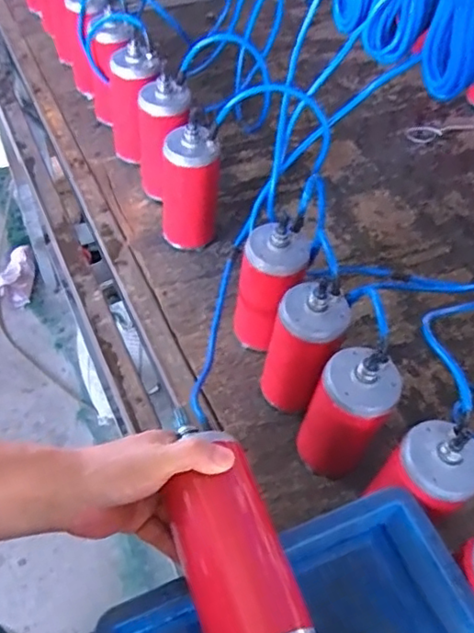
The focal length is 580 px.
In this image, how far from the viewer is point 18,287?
1732 mm

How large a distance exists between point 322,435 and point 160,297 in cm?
30.8

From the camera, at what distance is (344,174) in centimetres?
100.2

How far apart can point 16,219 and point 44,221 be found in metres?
0.410

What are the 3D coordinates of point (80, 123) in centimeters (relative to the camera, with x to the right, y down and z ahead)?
(-28.0, -34.4, 103.8)

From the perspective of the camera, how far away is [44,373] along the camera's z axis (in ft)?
5.330

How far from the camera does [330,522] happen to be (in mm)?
513

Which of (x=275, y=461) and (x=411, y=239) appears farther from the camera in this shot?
(x=411, y=239)

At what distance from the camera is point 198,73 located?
104.5cm

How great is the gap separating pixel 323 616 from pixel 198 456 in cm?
25.9

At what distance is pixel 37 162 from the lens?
0.980m

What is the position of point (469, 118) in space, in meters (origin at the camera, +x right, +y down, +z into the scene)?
(0.434, -0.370, 1.114)

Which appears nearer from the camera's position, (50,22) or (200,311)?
(200,311)

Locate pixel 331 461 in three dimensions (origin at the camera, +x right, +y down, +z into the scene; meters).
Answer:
(0.110, 0.171, 0.684)

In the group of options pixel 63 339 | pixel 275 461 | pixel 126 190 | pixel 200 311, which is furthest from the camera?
pixel 63 339

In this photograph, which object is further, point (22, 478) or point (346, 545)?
point (346, 545)

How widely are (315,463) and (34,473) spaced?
0.363 metres

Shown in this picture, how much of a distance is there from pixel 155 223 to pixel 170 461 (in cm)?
52.6

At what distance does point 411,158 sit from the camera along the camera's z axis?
104.9 cm

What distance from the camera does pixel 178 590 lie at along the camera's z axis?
1.541ft

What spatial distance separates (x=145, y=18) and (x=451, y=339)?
888 mm

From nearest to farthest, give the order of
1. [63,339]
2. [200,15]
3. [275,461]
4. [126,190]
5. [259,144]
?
[275,461], [126,190], [259,144], [200,15], [63,339]

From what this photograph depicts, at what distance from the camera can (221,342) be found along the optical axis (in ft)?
2.594
